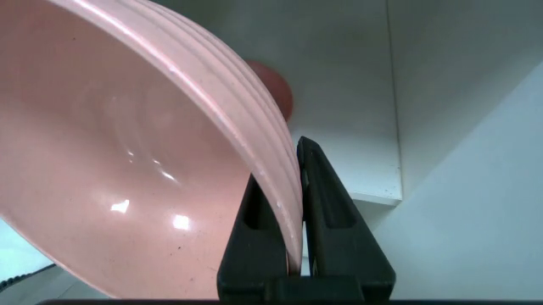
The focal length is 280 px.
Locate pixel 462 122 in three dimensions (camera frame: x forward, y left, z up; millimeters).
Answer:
(184, -129, 21)

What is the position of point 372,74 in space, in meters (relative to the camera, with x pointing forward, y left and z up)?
(0.376, -0.140, 0.109)

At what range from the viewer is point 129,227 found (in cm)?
14.7

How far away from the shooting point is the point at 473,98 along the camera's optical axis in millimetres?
174

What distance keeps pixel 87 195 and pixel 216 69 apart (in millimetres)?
118

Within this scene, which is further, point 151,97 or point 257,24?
point 257,24

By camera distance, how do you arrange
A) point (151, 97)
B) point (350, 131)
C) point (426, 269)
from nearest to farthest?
point (151, 97)
point (426, 269)
point (350, 131)

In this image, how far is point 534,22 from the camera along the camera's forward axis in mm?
133

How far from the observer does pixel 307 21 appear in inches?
17.45

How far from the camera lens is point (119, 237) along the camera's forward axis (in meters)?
0.145

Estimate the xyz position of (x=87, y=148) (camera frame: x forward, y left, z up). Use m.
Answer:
(0.140, 0.093, 0.003)

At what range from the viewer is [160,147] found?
0.147 meters

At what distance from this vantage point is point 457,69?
0.652ft

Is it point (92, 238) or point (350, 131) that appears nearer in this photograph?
point (92, 238)

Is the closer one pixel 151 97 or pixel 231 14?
pixel 151 97

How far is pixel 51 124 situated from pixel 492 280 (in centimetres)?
23.7

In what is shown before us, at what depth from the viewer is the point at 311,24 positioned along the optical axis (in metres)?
0.439

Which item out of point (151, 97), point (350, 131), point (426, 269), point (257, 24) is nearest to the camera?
point (151, 97)

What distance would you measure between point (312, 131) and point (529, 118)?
21.5 centimetres

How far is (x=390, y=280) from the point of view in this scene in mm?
63

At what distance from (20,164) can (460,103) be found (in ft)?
0.841

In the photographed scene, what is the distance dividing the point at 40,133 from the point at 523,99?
0.756 feet

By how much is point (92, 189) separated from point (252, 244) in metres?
0.113
